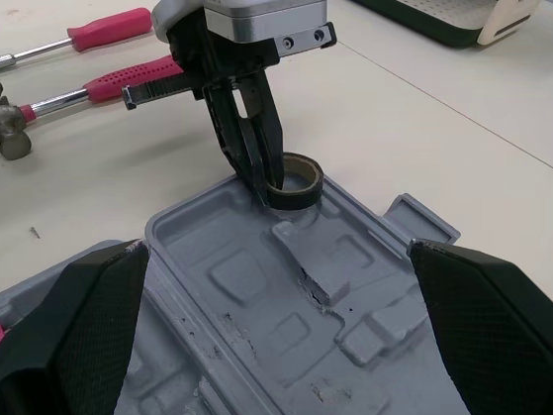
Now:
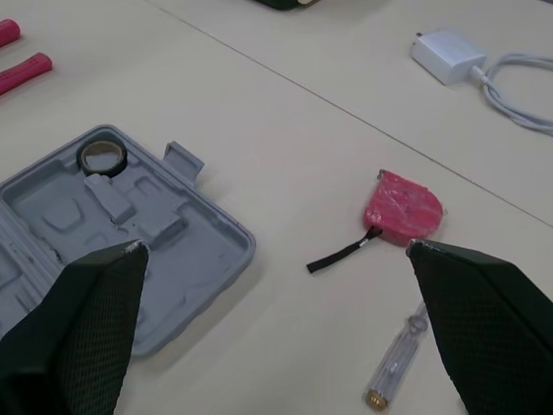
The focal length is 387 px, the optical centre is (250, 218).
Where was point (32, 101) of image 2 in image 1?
[171, 107]
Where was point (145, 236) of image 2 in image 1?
[383, 335]
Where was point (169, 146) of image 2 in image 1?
[400, 199]
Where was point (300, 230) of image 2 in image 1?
out of view
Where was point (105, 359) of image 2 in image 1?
on the gripper
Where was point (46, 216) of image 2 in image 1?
[214, 274]
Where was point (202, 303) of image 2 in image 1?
out of view
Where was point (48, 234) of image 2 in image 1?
[222, 304]
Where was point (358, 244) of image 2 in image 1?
out of view
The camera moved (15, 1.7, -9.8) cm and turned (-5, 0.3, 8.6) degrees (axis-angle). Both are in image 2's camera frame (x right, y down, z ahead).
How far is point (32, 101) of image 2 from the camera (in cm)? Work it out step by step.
In image 1: (171, 107)
Lens distortion: small
Corrected for the turn = (171, 107) rotated by (5, -0.3, -8.6) degrees = (148, 83)
Disparity in x = 148 - 32 = 116 px
Pixels from centre = 148 - 250 = -102 px
Depth = (focal length * move right - pixels from centre * move ahead) / disparity = (387 * 15 - (-102) * (-9.8)) / 116 = (5805 - 999.6) / 116 = 4805.4 / 116 = 41.4 cm
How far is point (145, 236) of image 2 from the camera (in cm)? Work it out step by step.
In image 1: (383, 335)
Lens distortion: small
Corrected for the turn = (383, 335) rotated by (5, -0.3, -8.6) degrees = (391, 279)
Disparity in x = 391 - 145 = 246 px
Pixels from centre = 391 - 250 = 141 px
Depth = (focal length * move right - pixels from centre * move ahead) / disparity = (387 * 15 - 141 * (-9.8)) / 246 = (5805 - (-1381.8)) / 246 = 7186.8 / 246 = 29.2 cm
